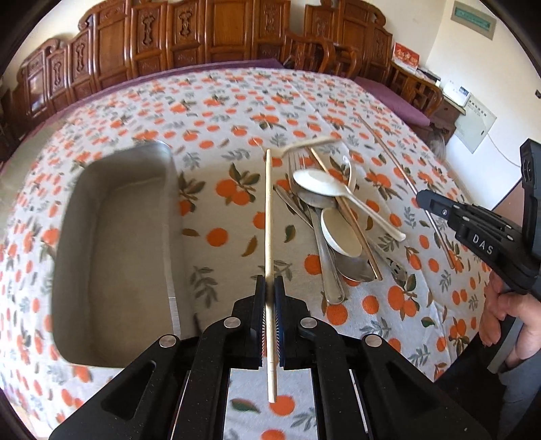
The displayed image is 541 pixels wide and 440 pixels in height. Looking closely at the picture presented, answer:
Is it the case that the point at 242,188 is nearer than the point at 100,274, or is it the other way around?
the point at 100,274

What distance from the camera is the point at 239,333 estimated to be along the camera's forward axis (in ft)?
0.252

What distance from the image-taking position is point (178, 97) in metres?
0.357

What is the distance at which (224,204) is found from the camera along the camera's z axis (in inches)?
8.55

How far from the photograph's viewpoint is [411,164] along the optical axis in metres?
0.320

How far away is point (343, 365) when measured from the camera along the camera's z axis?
0.181 feet

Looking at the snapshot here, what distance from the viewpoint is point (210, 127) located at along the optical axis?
293mm

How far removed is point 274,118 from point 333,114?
0.142 m

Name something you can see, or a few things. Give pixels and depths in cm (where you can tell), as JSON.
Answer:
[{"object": "cream round spoon", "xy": [340, 234], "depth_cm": 17.9}, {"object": "white spoon", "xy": [325, 184], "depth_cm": 21.1}, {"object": "light wooden chopstick", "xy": [269, 217]}, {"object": "metal tray", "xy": [112, 244], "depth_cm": 17.4}]

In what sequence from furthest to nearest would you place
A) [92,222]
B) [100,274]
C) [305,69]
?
[305,69]
[92,222]
[100,274]

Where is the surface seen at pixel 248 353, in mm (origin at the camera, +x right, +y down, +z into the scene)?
(-8, 46, 68)

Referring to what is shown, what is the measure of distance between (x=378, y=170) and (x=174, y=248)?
30.0 centimetres

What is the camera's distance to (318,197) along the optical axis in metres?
0.217

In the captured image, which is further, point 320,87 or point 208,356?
point 320,87

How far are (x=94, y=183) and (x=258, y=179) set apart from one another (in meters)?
0.206

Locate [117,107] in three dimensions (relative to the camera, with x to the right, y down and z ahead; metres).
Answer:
(-0.378, -0.303, 0.340)

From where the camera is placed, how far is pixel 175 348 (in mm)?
62

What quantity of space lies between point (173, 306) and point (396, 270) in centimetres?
21.6
